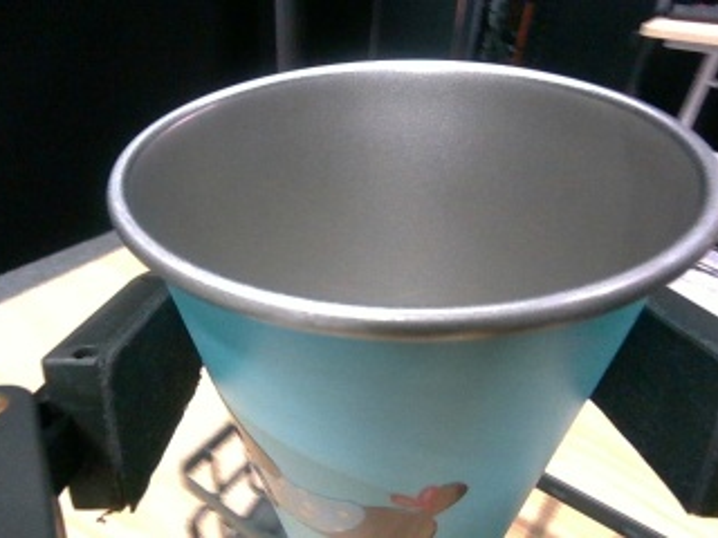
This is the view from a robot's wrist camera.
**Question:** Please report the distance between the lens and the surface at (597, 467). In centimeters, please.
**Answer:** 32.7

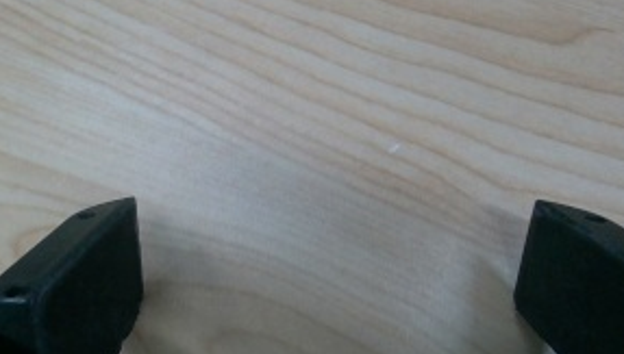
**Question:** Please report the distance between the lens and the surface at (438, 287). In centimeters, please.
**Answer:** 10.5

